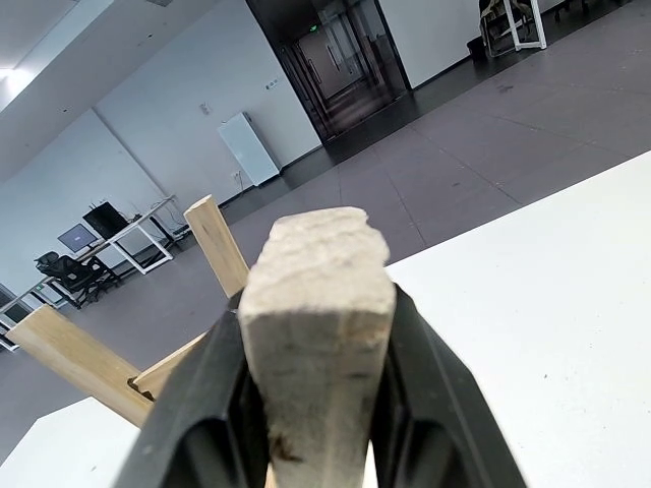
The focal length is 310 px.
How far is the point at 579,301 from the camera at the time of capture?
0.880 ft

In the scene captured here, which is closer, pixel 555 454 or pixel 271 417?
pixel 271 417

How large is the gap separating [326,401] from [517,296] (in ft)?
1.009

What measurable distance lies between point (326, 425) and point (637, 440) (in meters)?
0.231

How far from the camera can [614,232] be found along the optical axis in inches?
11.99

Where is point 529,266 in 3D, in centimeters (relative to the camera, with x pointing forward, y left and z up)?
(32.6, -21.7, -0.6)

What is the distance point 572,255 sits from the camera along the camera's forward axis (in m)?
0.310

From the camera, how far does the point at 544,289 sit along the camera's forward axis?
29.6cm

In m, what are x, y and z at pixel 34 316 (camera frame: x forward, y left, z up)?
(0.201, 0.190, -0.036)

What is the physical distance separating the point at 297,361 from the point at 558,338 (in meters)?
0.280

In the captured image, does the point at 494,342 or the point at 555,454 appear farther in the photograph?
the point at 494,342

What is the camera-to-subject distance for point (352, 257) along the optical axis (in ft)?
0.222

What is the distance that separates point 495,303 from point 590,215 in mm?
155

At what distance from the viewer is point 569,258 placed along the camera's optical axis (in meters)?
0.309

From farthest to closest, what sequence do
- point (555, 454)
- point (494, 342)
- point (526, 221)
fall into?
point (526, 221)
point (494, 342)
point (555, 454)

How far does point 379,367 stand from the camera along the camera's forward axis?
61 millimetres

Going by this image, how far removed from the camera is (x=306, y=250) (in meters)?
0.070

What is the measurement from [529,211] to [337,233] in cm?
41.4

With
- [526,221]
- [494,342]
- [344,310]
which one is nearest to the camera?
[344,310]

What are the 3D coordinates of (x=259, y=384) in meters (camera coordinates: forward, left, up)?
(0.063, 0.013, -0.025)

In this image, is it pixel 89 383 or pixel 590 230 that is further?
pixel 590 230

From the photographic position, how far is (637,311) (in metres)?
0.237

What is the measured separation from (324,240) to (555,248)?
1.157 ft
